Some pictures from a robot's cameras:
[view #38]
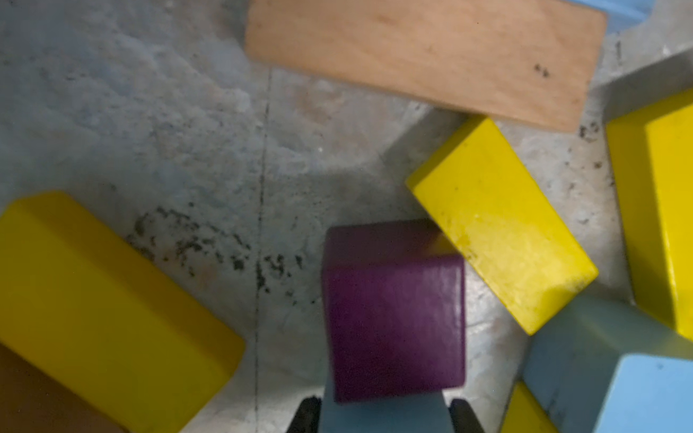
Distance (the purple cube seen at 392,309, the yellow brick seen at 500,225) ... 1.4 inches
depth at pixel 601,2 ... 2.8 inches
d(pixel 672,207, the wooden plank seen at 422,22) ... 3.0 inches
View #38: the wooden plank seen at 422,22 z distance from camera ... 2.9 inches
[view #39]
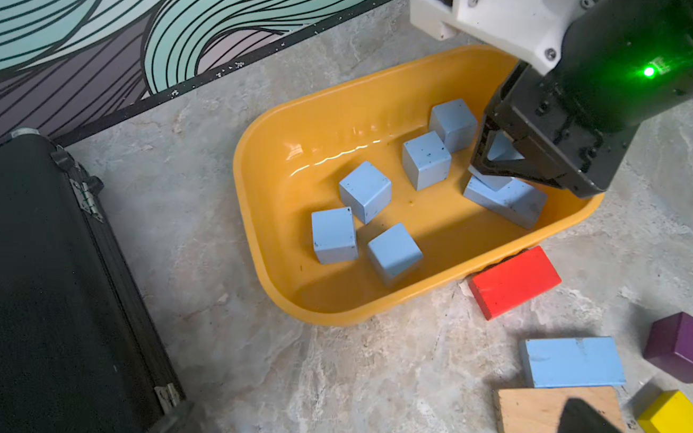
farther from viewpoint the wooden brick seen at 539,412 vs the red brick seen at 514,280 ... the red brick
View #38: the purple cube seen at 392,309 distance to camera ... 2.8 inches
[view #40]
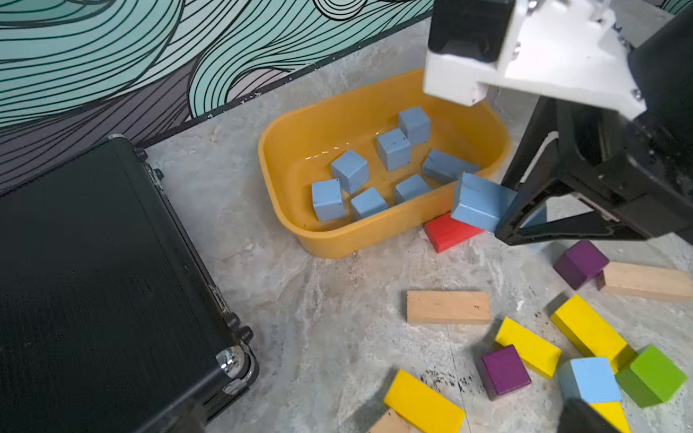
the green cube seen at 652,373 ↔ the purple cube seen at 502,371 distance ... 4.5 inches
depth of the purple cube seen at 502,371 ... 10.7 inches
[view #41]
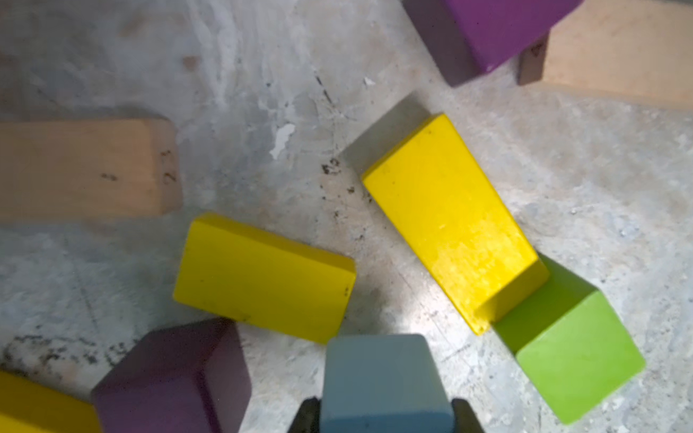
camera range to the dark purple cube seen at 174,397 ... 3.9 inches
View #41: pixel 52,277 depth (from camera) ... 4.9 inches
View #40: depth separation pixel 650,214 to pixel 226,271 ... 9.9 inches
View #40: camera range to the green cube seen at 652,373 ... 10.0 inches
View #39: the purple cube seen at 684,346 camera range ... 8.2 inches
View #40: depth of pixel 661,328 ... 11.6 inches
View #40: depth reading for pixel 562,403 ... 11.0 inches
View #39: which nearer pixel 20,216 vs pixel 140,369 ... pixel 140,369
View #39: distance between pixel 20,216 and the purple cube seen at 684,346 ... 17.3 inches
